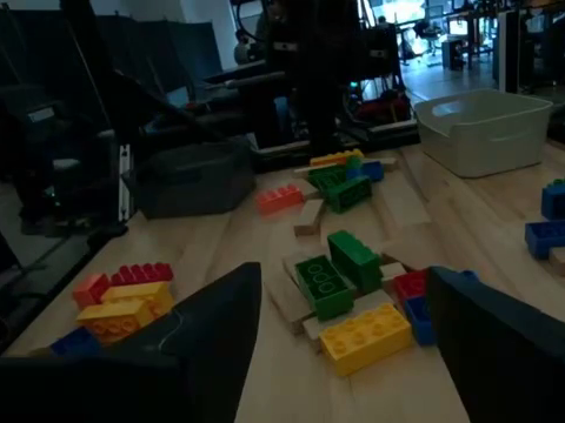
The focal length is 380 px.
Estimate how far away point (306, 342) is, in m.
0.317
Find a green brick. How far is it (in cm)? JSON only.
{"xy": [325, 289], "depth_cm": 31.6}
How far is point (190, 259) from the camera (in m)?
0.490
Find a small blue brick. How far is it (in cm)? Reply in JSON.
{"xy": [417, 306], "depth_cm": 29.7}
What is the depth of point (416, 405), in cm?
24.7
